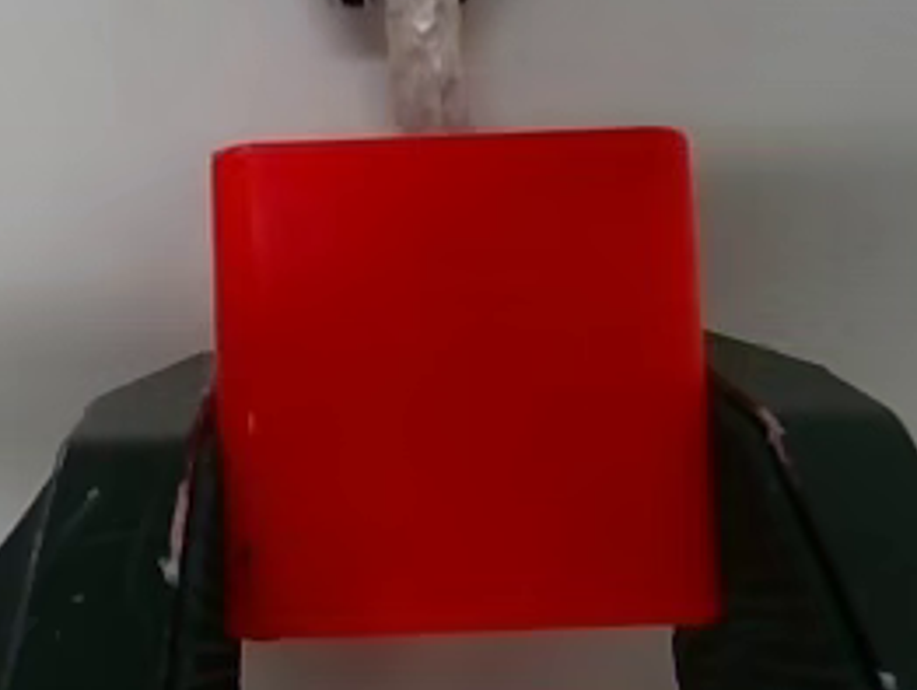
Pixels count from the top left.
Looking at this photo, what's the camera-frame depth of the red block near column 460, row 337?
Close to 3.1 in.
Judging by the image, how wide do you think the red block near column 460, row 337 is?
Best guess: 1.1 in.
